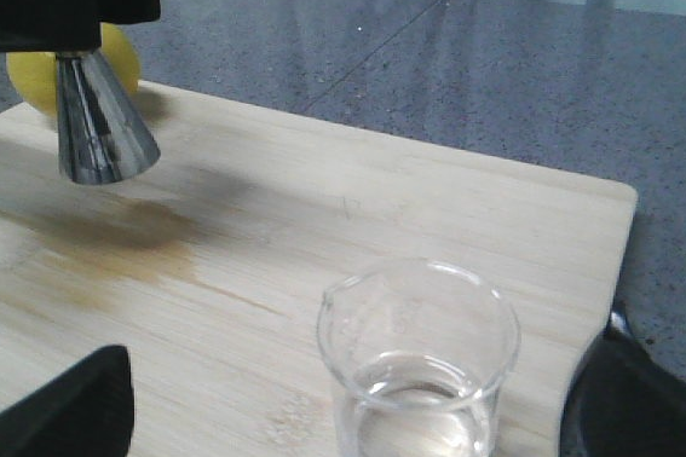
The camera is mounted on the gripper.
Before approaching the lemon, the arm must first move 177 mm left and 37 mm up.
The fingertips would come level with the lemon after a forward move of 229 mm.
